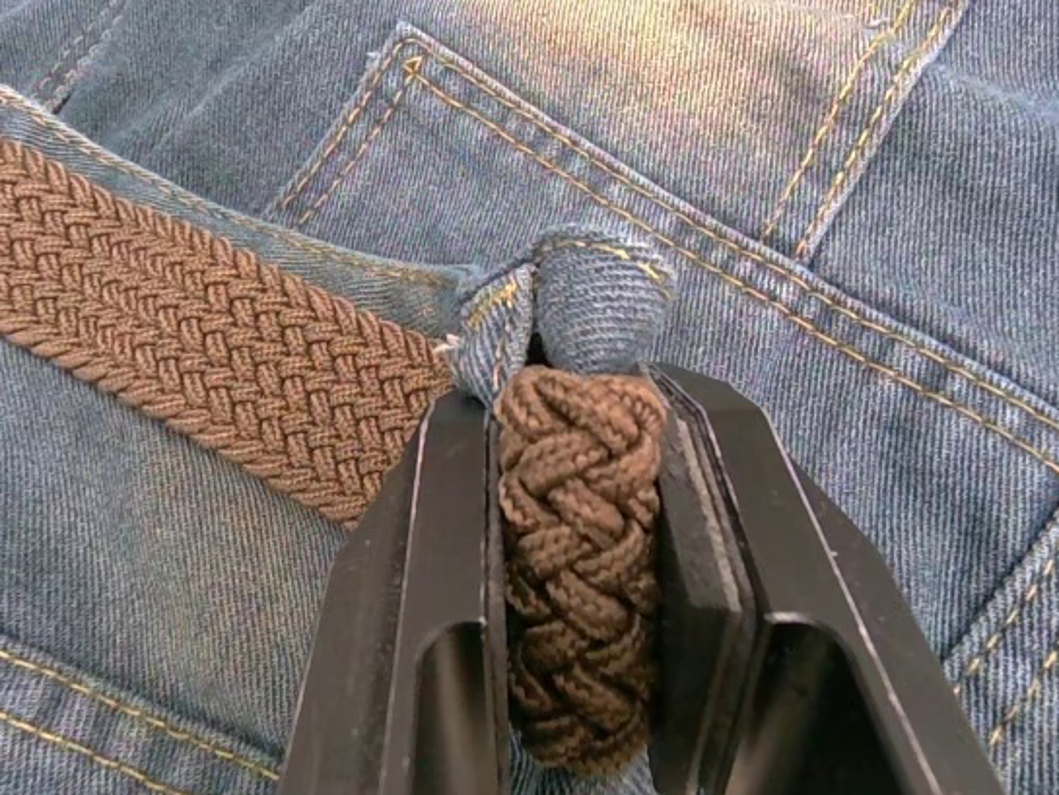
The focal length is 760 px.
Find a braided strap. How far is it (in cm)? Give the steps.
Location: (580, 436)
Edges: (580, 376), (580, 772)
Size in the image = 772 - 376 = 396 px
Physical size ≈ 3.6 cm
Distance from the camera = focal length × physical size / size in the image = 760 × 3.6 / 396 = 6.9 cm
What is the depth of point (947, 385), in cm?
10.1
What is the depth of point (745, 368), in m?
0.107
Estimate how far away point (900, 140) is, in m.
0.114
